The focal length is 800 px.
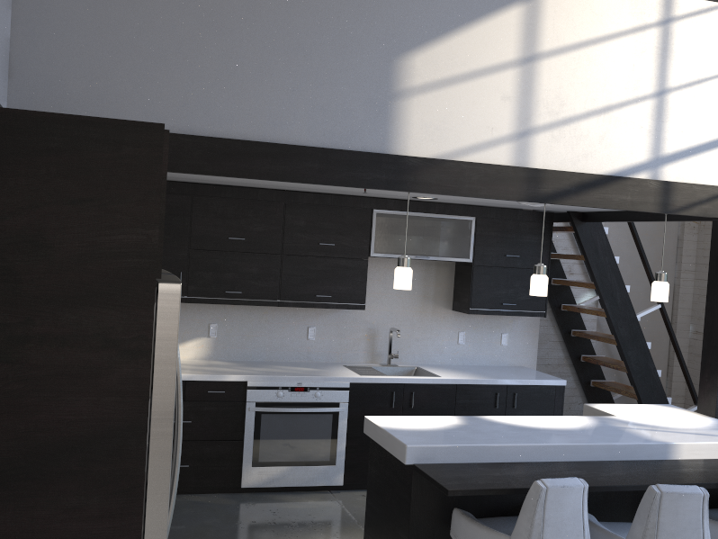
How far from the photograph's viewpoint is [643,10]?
4772 mm

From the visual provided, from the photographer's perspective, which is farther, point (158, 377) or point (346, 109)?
point (346, 109)

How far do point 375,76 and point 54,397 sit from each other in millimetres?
2770

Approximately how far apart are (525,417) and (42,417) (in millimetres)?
3212

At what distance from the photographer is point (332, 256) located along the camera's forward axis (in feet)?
20.8

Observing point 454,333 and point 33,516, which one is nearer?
point 33,516

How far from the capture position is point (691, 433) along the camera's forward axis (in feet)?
15.0

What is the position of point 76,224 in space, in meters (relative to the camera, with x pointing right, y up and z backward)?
(-0.73, 0.12, -2.02)

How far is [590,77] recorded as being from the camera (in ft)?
15.4

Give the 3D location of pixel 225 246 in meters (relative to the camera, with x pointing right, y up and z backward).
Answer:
(-1.02, 0.18, -6.06)

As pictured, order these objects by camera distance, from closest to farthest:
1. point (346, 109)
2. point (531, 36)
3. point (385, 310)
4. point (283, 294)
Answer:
point (346, 109) < point (531, 36) < point (283, 294) < point (385, 310)

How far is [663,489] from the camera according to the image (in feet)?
11.5

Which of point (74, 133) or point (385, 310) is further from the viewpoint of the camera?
point (385, 310)

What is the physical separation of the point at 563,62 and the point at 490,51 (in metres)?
0.46

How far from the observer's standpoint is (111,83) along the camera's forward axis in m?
3.85

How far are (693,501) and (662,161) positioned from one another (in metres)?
2.17

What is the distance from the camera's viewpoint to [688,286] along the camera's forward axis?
830cm

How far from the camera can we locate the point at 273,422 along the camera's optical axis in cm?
587

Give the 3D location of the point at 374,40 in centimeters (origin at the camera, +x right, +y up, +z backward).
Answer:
(8, 122, -426)

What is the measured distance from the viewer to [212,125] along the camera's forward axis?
158 inches

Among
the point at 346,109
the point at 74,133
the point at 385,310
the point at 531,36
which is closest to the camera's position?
the point at 74,133

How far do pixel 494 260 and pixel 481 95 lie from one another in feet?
8.24

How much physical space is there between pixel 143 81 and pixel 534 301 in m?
4.15
